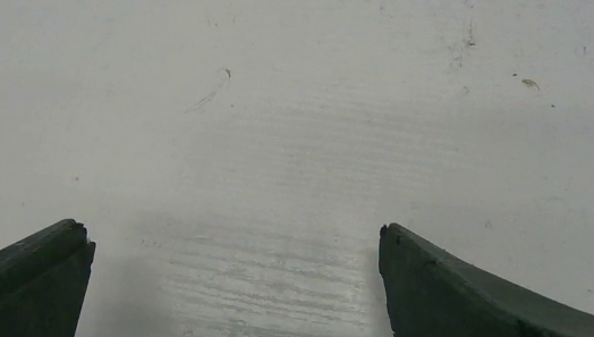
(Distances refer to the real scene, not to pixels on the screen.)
(1) Say how far pixel (375, 285) is from pixel (138, 64).
Solution: Around 13.2 cm.
(2) How far off is pixel (138, 64) from whoever took this picture?
Solution: Around 20.6 cm.
(3) Let me know the depth of pixel (102, 187).
Solution: Around 18.6 cm.
(4) Where along the depth axis is pixel (375, 285), counting from the camera?
Solution: Around 16.9 cm.
(5) Find out if pixel (510, 216) is farther than 8.7 cm from the camera
Solution: Yes.
(6) How far does pixel (116, 117) lie from the point of view of this shot?
Solution: Around 19.7 cm.
(7) Are the camera and pixel (509, 104) more than 8 cm apart?
Solution: Yes.
(8) Is pixel (381, 328) more than 7 cm from where the picture was taken?
Solution: Yes.
